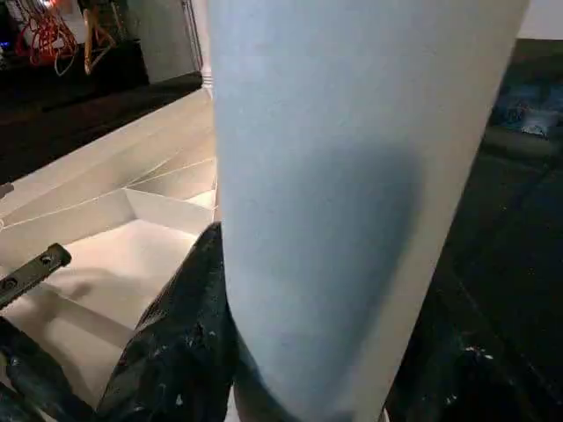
What depth would a depth sensor at the camera report for the leg at <351, 176>? (Unit: millimetres)
49 millimetres
How far from the camera would you say the spot at pixel <117, 321> is? (Unit: millimetres)
260 millimetres
How far off is the spot at pixel <302, 372> from the leg at <351, 176>? (Unit: millimetres)
40 millimetres
